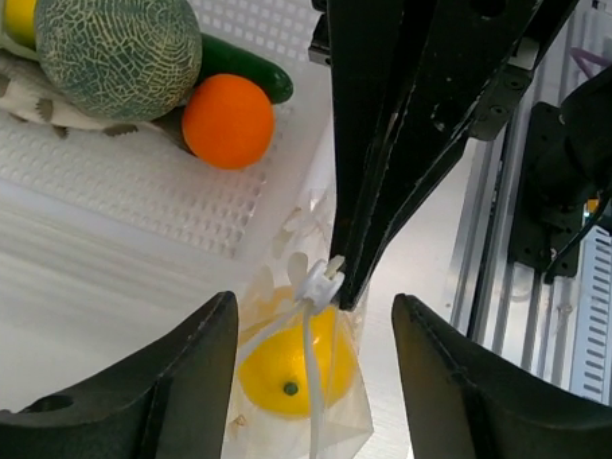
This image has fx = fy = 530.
Operator: From the gripper camera's point of view, where exactly is the food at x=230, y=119? Please answer with x, y, z in millimetres using the axes x right, y down, z forward.
Robot: (-75, -96, 409)
Operator: Express the location of the grey-green melon relative to the camera as a 3D vector in millimetres, with the axes being x right, y down, z forward.
Robot: (-140, -143, 348)
